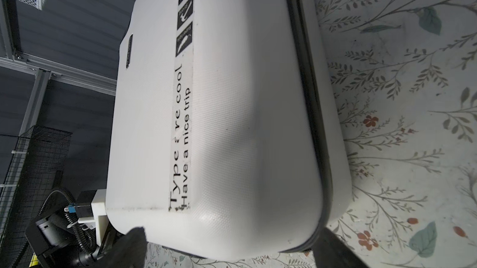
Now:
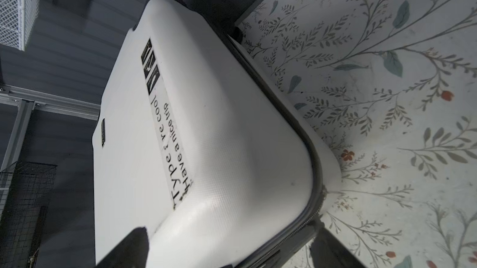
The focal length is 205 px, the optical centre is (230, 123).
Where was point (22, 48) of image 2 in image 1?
[40, 7]
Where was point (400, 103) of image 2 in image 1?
[436, 63]
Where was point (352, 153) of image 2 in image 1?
[376, 119]
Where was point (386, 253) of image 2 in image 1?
[407, 220]
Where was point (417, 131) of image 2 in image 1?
[453, 91]
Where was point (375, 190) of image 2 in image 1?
[400, 156]
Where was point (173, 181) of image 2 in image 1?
moved
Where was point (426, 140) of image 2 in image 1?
[463, 101]
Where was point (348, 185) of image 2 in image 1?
[369, 152]
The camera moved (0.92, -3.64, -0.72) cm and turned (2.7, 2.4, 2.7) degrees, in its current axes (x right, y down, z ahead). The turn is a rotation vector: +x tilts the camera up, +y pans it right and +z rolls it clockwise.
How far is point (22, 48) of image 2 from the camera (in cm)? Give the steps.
Match in image 1: (40, 7)
Lens distortion: small, but non-square pixels can throw off triangulation
Depth by eye ≈ 36.8 cm
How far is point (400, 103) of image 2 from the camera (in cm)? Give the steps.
Match in image 1: (436, 63)
Lens distortion: small
With the camera's turn undone = (436, 63) rotated by (-2.7, -2.4, -2.7) degrees = (414, 67)
Shift in y = 67 − 103 = -36 px
Pixels from centre = 67 − 123 = -56 px
Depth = (focal length × move down − pixels from centre × move ahead) / shift = (205 × (-3.64) − (-56) × (-0.72)) / (-36) = (-746.2 − 40.32) / (-36) = -786.52 / (-36) = 21.8 cm
